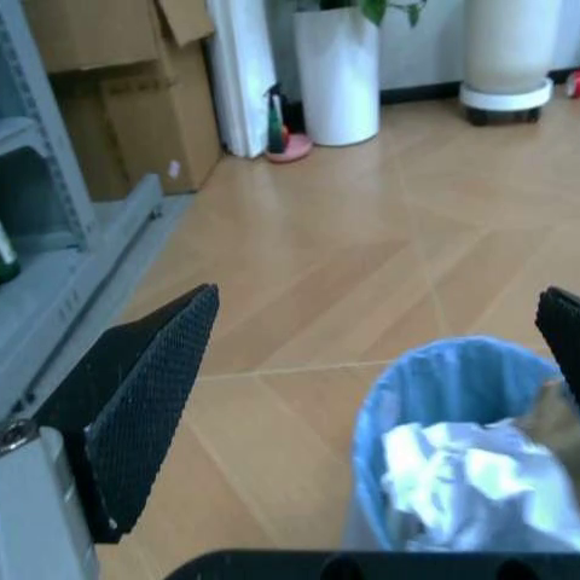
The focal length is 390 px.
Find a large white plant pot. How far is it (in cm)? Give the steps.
Pixel: (337, 41)
Opposite edges: (300, 80), (379, 74)
Size in pixels = sqrt((379 - 300)^2 + (80 - 74)^2) = 79 px
Real size: about 34.0 cm
Distance from the camera = focal length * real size / size in pixels = 390 * 34.0 / 79 = 167.8 cm
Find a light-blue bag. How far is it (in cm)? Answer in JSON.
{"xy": [479, 380], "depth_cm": 43.5}
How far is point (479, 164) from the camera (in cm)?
145.2
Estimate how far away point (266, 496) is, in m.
0.624
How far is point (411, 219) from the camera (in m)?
1.210
